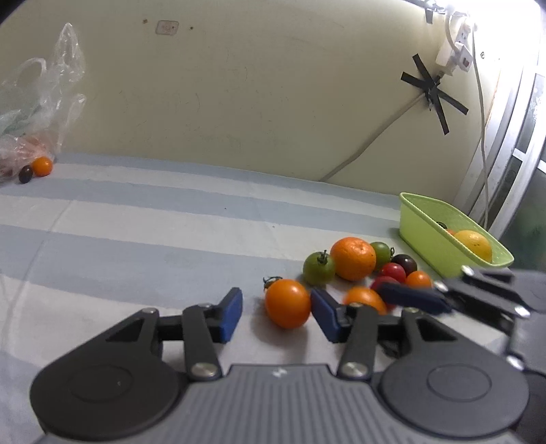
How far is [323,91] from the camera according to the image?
1.239 ft

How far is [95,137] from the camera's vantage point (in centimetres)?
31.9

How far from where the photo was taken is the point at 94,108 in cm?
29.2

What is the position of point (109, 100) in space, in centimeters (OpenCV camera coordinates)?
(-26.7, -21.1, 29.5)

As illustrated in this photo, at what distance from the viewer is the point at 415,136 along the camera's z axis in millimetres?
465

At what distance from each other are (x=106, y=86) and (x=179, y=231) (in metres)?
0.297

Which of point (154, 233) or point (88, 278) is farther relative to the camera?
point (154, 233)

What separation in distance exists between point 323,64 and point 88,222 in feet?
1.311

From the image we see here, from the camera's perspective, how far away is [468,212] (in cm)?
59.2

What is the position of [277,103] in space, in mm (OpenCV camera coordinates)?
(-3, -213, 376)

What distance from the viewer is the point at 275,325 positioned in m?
0.161

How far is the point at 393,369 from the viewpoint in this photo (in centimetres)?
5.6

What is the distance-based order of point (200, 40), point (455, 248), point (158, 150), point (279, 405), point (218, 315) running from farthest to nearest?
point (158, 150) → point (200, 40) → point (455, 248) → point (218, 315) → point (279, 405)

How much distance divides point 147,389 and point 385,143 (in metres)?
0.530

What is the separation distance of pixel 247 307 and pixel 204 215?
121 mm

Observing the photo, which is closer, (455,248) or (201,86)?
(455,248)

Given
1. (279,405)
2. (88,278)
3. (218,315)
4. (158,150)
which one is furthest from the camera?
(158,150)

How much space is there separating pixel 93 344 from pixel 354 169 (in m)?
0.499

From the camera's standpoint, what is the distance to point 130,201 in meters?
0.237

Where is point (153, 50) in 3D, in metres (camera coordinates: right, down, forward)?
(-0.189, -0.276, 0.273)

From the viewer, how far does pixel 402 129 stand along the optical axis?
0.449m

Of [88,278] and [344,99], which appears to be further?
[344,99]

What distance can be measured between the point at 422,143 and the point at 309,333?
51.3cm
